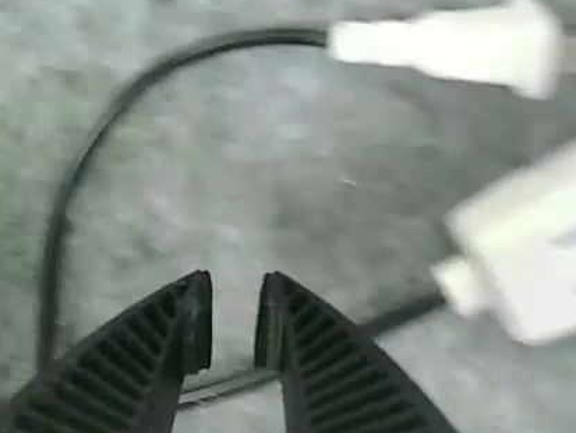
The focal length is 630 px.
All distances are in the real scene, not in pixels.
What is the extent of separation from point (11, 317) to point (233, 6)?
91mm

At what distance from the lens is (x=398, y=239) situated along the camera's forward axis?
0.476ft

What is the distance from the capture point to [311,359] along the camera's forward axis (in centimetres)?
10.3

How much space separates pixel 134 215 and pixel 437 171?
6.9 centimetres

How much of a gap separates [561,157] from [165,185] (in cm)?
8.6

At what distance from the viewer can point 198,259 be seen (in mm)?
146

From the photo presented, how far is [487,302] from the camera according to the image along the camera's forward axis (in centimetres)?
14.8

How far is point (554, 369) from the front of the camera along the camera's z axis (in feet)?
0.51

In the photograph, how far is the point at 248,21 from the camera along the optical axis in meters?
0.13

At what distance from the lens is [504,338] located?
15.4 centimetres

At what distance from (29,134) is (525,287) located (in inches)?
4.37

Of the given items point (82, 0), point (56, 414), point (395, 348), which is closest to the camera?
point (56, 414)

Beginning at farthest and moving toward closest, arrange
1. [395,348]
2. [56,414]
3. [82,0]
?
[395,348], [82,0], [56,414]

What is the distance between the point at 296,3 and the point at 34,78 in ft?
0.19

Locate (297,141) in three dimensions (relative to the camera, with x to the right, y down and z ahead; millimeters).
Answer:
(2, -16, 138)

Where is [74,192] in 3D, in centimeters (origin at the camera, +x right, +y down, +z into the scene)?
(-4.8, -0.6, 14.0)

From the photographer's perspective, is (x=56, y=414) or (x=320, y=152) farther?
(x=320, y=152)

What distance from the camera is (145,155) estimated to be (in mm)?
138

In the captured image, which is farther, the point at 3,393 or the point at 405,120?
the point at 3,393

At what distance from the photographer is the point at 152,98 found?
13.4cm

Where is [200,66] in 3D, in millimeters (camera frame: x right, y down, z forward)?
(-19, -32, 132)

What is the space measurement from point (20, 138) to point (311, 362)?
8.2 cm
